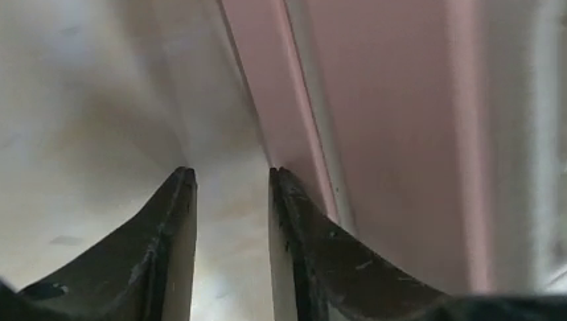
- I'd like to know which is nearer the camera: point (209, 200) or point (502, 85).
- Should be point (502, 85).
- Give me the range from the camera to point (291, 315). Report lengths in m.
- Somewhere near 0.102 metres.
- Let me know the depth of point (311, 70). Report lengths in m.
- Roughly 0.113 metres.
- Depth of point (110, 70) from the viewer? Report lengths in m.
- Around 0.128 metres.
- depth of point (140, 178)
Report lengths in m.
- 0.146 metres from the camera.
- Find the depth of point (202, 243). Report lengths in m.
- Close to 0.166 metres.
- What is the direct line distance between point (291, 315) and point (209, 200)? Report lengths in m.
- Somewhere around 0.064 metres.
